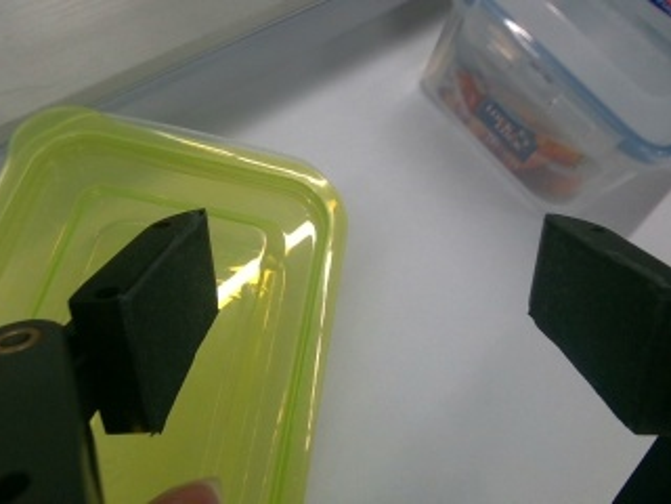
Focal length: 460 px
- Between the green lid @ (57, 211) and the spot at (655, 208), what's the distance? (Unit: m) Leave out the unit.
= 0.292
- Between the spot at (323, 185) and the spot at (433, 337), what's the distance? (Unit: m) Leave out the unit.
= 0.086
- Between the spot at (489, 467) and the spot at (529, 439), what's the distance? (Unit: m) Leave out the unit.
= 0.022
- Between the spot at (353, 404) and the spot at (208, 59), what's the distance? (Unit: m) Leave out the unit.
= 0.184
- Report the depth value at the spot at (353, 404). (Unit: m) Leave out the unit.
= 0.182
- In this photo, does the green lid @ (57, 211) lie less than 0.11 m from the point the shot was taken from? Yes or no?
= No.
